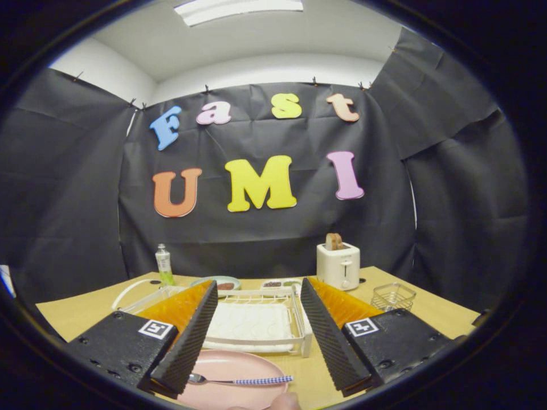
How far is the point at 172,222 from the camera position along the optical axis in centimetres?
86.5

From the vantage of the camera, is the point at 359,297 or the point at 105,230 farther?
the point at 105,230

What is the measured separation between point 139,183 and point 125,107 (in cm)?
69.8

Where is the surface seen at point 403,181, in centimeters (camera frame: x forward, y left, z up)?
(89.9, -79.7, 16.5)

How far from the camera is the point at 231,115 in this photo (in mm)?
979

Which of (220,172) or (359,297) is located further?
(220,172)

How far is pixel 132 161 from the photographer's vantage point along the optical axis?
0.83 metres

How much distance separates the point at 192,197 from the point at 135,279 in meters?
0.58

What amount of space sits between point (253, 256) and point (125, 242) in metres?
0.74

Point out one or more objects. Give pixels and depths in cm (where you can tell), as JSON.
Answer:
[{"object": "pink plate", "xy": [231, 366]}, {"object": "white cable", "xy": [123, 290]}, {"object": "white toaster", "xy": [338, 264], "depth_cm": 53.2}, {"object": "green bottle", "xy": [164, 264], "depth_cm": 58.0}, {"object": "white dish rack", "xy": [260, 325], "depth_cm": 33.3}, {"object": "small wire basket", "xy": [392, 295]}]

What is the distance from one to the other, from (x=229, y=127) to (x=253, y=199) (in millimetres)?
508

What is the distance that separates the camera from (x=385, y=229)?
889 mm

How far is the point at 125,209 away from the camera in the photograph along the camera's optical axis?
0.79m

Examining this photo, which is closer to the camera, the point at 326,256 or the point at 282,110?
the point at 326,256

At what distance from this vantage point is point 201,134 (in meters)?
0.94

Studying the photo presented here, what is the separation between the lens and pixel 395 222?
0.88m

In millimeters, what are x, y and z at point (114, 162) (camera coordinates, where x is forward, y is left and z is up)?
(757, 940, 306)

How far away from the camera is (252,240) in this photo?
2.872 feet
